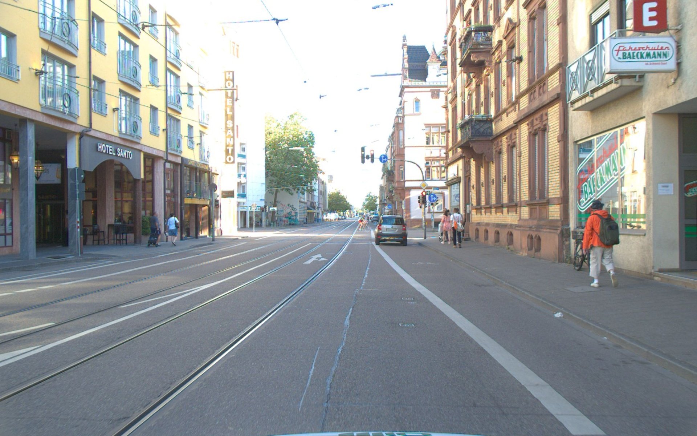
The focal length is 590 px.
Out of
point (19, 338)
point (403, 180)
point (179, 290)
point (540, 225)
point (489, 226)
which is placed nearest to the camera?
point (19, 338)

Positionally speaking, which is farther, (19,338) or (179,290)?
(179,290)

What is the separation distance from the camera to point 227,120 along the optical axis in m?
49.6

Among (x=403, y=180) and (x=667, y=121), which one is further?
(x=403, y=180)

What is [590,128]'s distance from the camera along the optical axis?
15133 millimetres

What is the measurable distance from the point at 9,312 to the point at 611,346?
35.8 ft

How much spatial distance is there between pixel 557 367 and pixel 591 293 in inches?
195

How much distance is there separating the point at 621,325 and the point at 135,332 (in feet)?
23.3

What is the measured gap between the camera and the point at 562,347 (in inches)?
289

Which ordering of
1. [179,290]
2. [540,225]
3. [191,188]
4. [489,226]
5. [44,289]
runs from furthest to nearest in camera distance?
[191,188]
[489,226]
[540,225]
[44,289]
[179,290]

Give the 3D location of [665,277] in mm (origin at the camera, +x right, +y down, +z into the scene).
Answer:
(6117, 1173, 11513)

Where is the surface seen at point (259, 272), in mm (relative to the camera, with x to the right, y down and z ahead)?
(-2832, 1660, 17570)

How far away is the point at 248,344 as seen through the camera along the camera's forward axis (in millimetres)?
7922

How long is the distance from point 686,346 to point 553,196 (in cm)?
1124

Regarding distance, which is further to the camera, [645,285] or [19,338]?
[645,285]

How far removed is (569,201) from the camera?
1668 centimetres

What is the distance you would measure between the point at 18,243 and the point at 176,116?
14958 millimetres

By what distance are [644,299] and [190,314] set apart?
7.77m

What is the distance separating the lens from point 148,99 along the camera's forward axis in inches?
1307

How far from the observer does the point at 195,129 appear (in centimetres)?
4228

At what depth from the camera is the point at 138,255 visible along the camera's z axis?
27706 millimetres

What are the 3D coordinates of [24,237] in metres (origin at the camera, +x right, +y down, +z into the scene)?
(-14.50, 0.95, 25.74)

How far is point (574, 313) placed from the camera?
30.7ft
